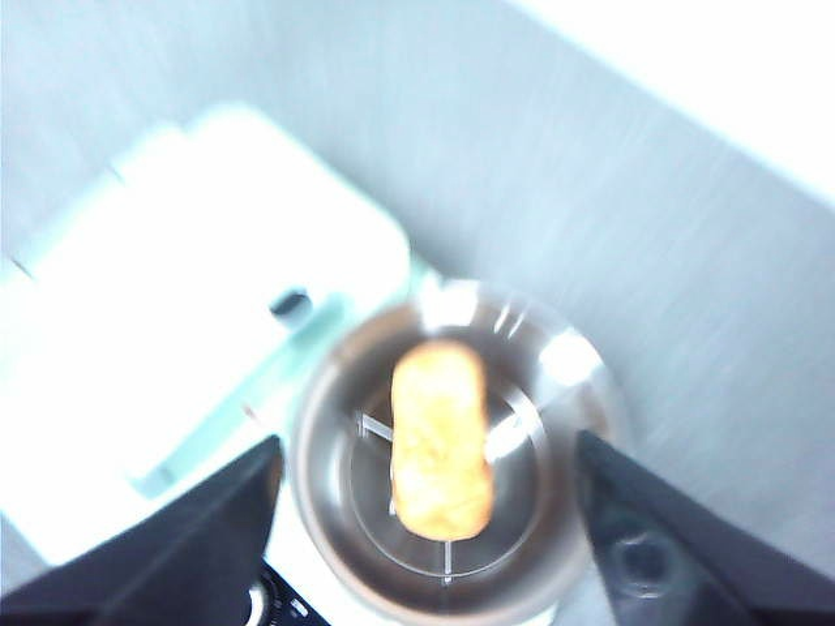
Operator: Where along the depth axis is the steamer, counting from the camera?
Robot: 27.0 cm, roughly.
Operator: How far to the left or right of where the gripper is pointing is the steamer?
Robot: That's 1.0 cm right.
